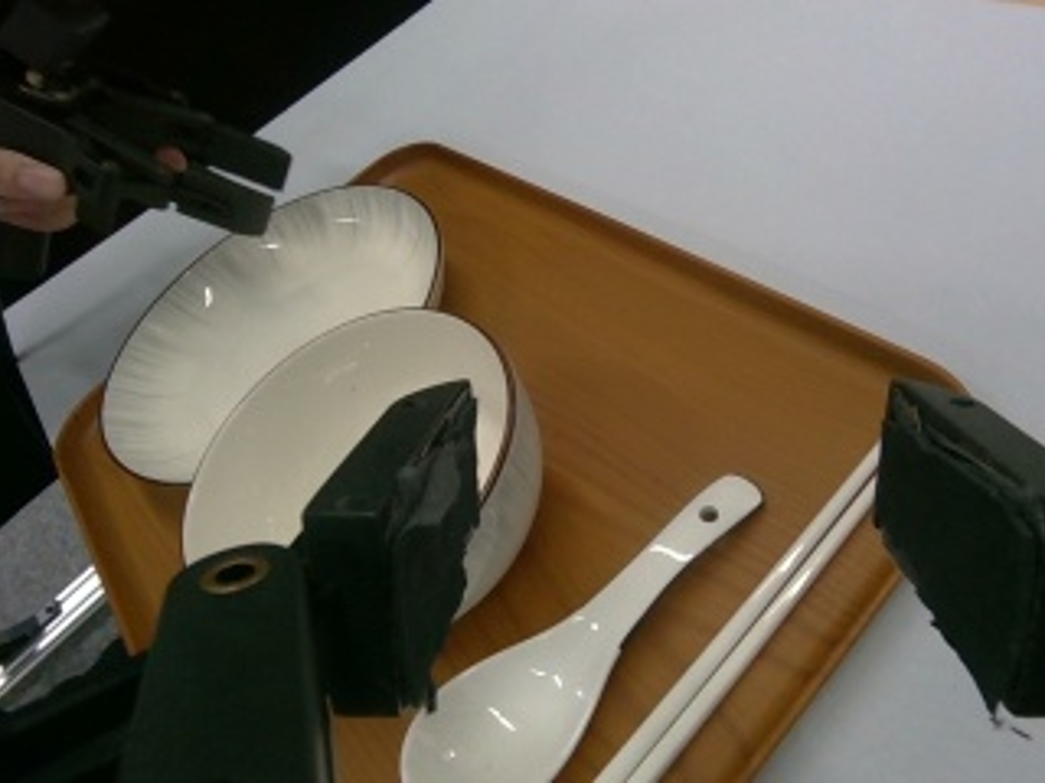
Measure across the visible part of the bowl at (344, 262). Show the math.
True span ≈ 18.5 cm
Edges: (102, 433), (421, 206)
Span in the image = sqrt((421 - 102)^2 + (433 - 206)^2) = 392 px
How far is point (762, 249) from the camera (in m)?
0.310
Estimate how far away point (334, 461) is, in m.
0.250
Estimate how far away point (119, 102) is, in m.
0.347
